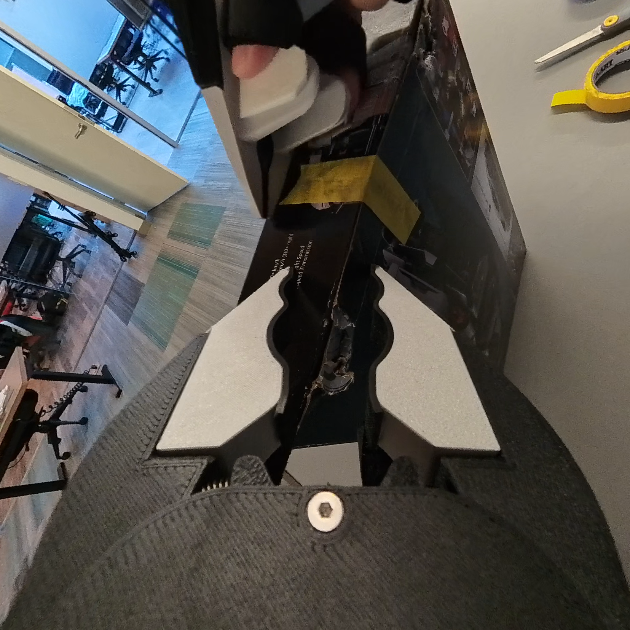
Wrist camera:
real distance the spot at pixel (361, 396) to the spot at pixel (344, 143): 5.3 inches
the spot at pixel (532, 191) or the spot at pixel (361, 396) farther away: the spot at pixel (532, 191)
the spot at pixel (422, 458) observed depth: 2.5 inches
